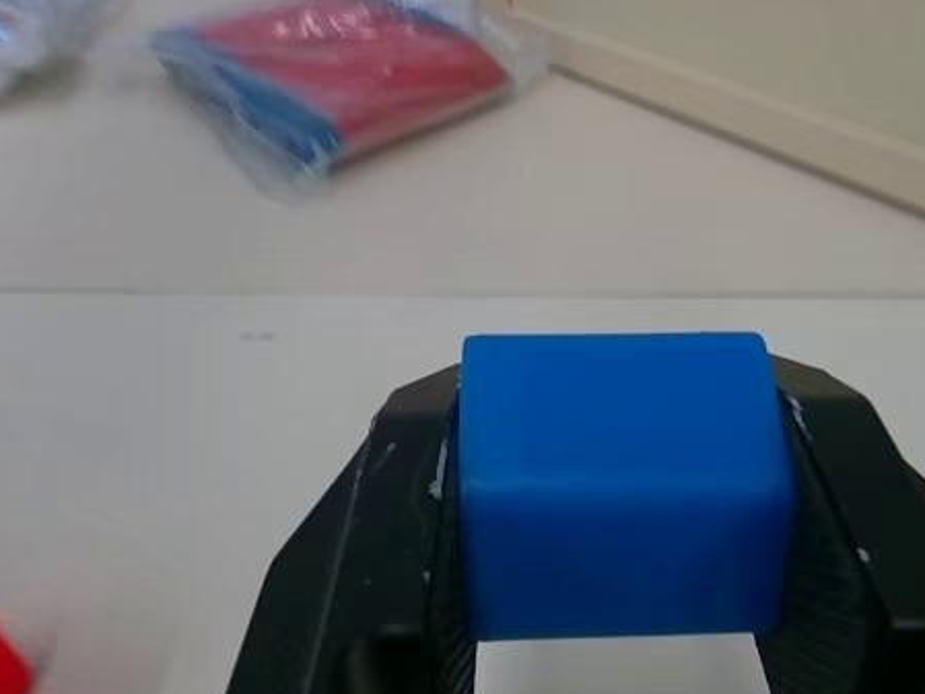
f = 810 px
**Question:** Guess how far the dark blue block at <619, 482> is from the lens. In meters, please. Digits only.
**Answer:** 0.067

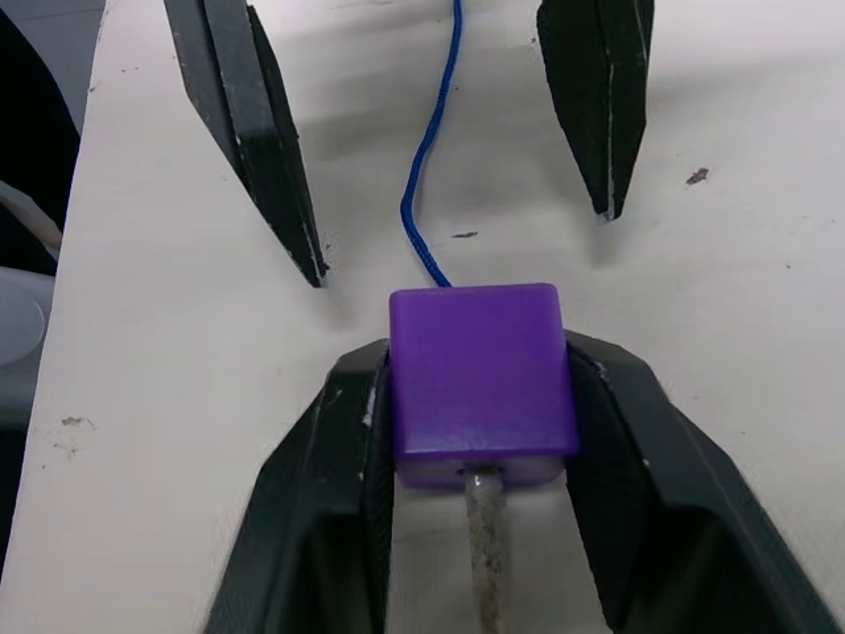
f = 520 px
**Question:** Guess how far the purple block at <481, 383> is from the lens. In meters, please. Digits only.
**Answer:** 0.081

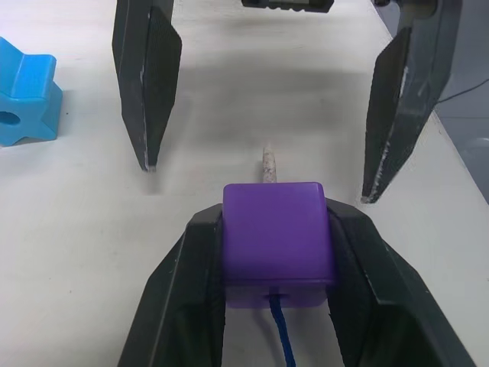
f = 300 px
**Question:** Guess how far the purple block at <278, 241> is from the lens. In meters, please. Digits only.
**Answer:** 0.076

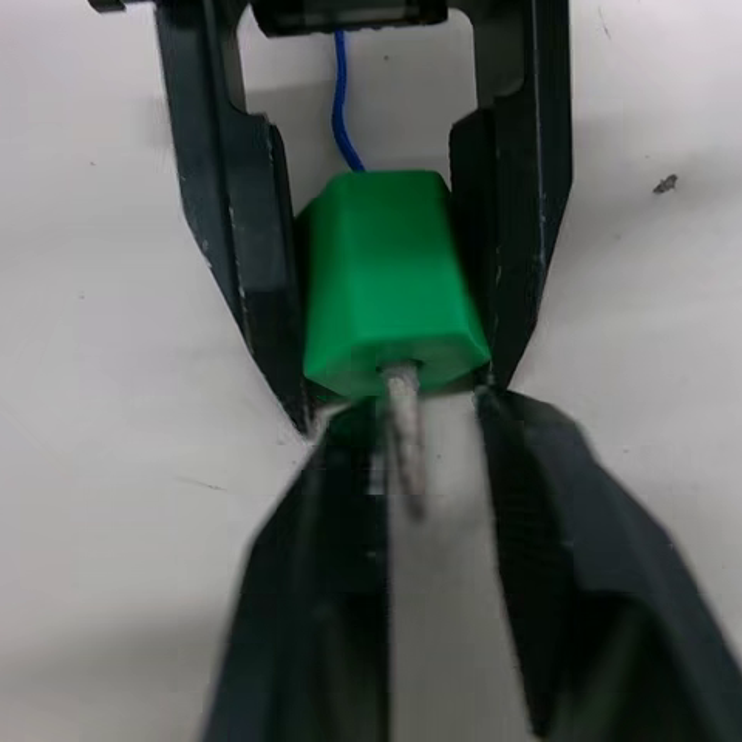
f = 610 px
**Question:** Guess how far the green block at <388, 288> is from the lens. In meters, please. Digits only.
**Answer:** 0.090

